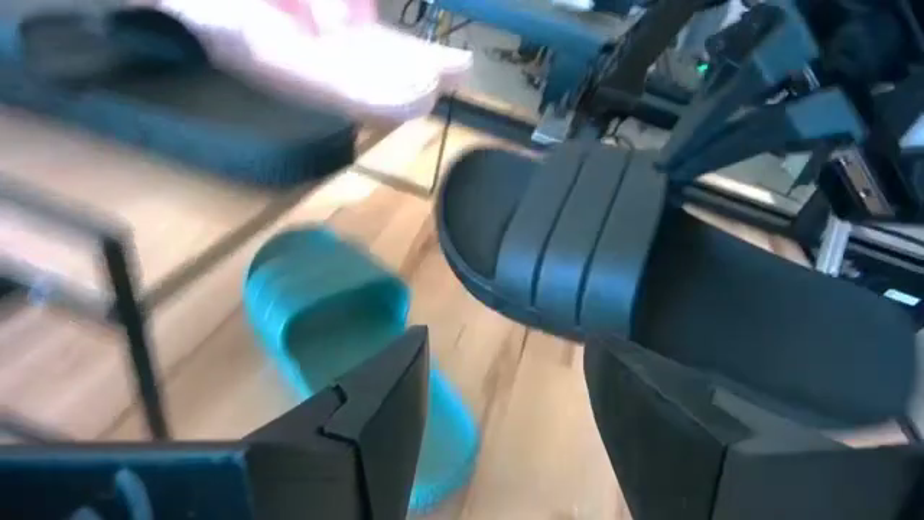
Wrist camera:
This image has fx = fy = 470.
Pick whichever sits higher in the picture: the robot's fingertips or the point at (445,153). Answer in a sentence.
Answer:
In the picture, the point at (445,153) appears higher than the robot's fingertips.
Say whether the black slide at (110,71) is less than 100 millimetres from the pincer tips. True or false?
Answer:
false
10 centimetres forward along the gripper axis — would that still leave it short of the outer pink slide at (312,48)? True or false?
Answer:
true
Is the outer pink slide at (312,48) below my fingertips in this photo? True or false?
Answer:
False.
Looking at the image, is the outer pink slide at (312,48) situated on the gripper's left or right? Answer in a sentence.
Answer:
With the gripper as reference, the outer pink slide at (312,48) sits to the left.
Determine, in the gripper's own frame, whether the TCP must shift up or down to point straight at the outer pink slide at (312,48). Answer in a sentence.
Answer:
In the gripper's own frame, the vertical direction toward the outer pink slide at (312,48) is up.
